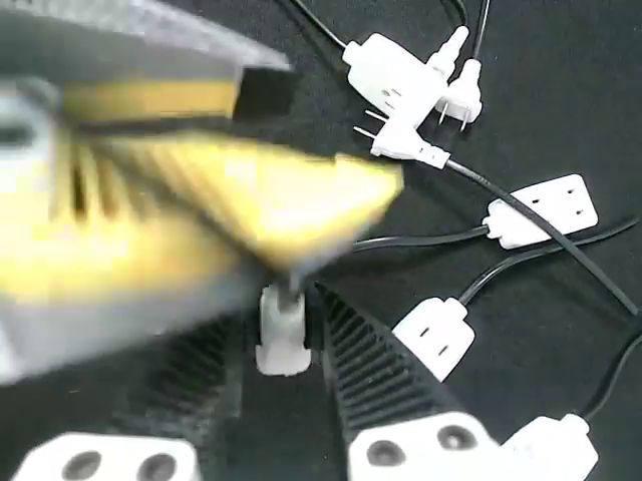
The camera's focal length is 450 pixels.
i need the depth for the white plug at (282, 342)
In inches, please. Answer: 4.8
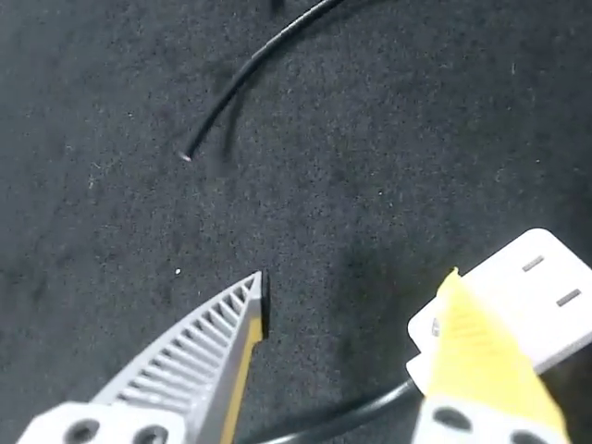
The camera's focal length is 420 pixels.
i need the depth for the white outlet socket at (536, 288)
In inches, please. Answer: 4.5
